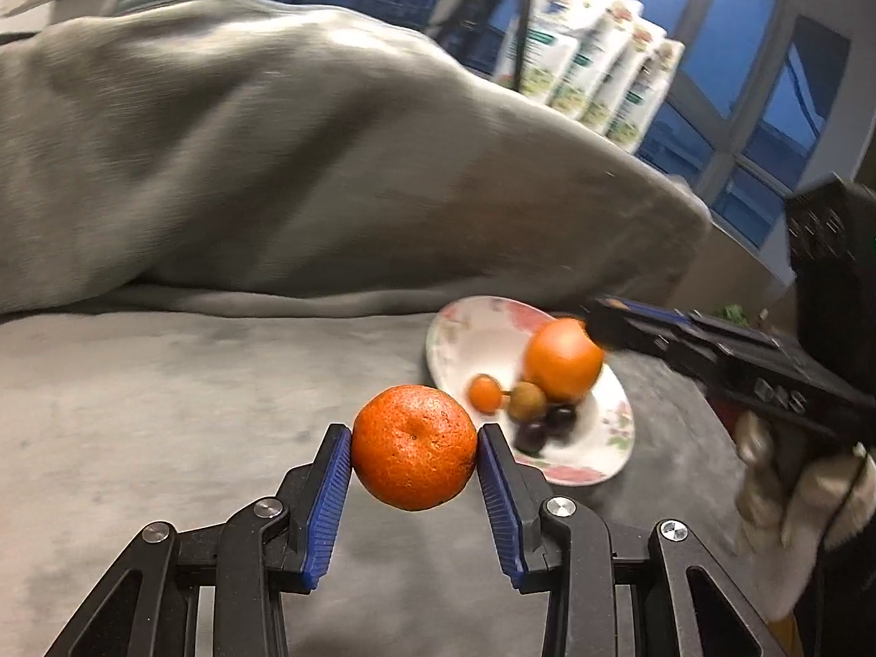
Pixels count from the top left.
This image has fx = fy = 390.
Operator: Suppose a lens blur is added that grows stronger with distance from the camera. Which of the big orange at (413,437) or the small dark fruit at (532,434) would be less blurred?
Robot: the big orange
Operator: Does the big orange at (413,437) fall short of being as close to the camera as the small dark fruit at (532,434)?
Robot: no
